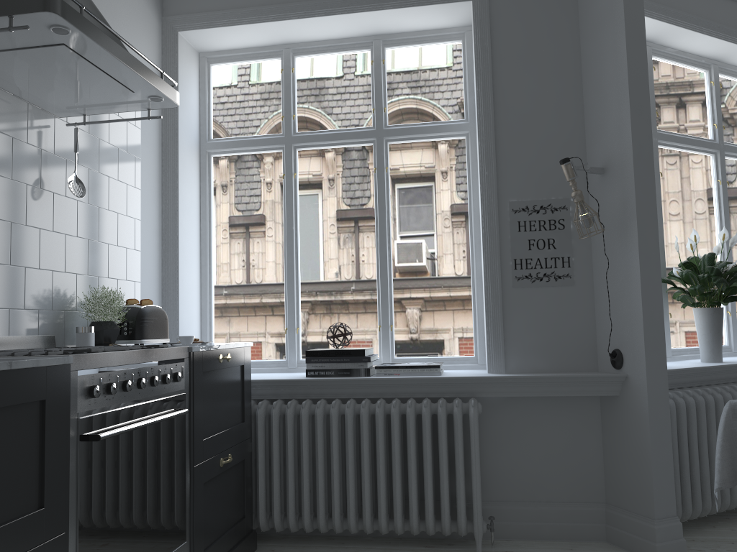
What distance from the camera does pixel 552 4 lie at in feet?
11.2

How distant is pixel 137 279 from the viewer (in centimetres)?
337

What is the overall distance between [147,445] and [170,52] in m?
2.49

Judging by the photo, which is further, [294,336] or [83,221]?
[294,336]

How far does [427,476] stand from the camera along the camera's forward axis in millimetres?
3095

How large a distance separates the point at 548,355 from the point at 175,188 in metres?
2.28

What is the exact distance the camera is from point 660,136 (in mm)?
4067

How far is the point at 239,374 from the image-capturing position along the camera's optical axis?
10.2 feet

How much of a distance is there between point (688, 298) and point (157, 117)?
308 centimetres

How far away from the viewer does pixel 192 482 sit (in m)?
2.53

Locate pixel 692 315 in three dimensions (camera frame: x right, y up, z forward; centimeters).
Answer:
(210, -26, 413)

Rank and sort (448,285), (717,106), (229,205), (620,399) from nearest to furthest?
1. (620,399)
2. (448,285)
3. (229,205)
4. (717,106)

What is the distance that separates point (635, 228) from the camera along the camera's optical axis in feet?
9.90

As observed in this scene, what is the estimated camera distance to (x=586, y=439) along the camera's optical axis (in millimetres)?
3231

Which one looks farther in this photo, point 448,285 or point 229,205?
point 229,205

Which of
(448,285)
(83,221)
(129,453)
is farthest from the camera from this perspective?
(448,285)

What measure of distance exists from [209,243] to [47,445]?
2402mm

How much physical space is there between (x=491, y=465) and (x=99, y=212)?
2322 millimetres

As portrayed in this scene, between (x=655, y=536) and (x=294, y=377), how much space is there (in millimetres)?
1882

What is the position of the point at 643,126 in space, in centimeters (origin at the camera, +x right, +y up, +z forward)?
(133, 72, 308)

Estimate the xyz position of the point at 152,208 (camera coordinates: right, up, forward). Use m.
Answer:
(-1.21, 0.38, 3.57)

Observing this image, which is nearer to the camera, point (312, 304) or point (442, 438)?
point (442, 438)

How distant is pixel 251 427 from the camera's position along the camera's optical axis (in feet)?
10.6
